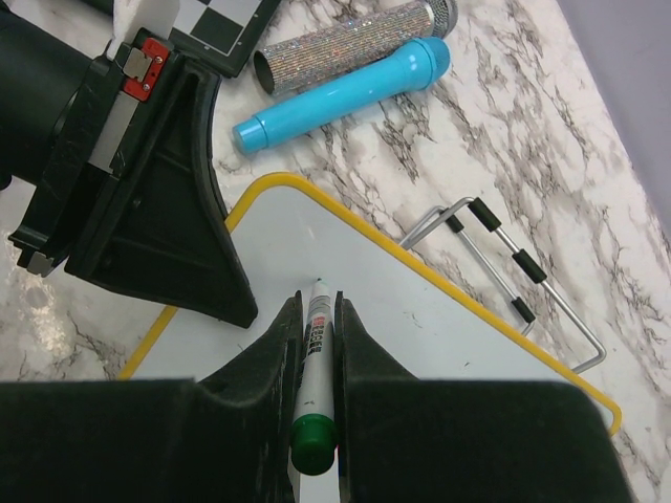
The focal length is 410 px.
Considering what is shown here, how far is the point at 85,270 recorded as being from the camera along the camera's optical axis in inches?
6.56

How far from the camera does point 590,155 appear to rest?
50.7 cm

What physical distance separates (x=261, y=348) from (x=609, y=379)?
470 mm

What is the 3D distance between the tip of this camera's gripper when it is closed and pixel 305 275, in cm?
6.8

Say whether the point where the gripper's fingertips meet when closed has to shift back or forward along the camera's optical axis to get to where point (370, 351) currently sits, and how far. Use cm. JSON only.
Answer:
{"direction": "back", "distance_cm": 5.0}

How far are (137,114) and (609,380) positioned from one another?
0.50m

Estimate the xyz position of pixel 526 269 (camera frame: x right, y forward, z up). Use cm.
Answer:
(13.4, 29.1, -1.1)

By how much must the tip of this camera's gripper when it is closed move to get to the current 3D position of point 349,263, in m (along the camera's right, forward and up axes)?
(0.012, 0.068, 0.014)

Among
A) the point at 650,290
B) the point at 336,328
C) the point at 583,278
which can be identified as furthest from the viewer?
the point at 650,290

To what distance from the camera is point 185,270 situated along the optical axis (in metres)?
0.19

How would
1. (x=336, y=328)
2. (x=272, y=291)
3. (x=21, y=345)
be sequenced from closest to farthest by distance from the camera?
(x=336, y=328) → (x=272, y=291) → (x=21, y=345)

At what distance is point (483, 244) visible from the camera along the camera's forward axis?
42.3 centimetres

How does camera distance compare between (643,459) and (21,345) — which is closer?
(643,459)

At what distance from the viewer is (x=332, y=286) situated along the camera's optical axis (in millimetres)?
220

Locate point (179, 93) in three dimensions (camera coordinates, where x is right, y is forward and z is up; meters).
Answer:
(-0.058, 0.151, 0.059)

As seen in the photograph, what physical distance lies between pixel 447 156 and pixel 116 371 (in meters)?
0.36

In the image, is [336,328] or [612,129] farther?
[612,129]

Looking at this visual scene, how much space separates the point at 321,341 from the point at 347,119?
32.1cm

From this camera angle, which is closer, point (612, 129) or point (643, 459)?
point (643, 459)

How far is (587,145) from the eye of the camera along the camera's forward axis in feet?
1.67

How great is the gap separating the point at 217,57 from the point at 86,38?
4.23 inches

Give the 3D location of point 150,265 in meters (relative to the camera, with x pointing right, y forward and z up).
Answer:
(-0.084, 0.183, -0.005)

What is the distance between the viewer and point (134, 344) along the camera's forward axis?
0.991ft

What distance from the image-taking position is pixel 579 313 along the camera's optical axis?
0.44 meters

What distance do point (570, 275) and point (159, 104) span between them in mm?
450

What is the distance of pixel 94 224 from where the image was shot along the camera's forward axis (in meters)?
0.16

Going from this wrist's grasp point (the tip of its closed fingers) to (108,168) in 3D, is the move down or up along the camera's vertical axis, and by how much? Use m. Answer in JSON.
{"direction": "up", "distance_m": 0.051}
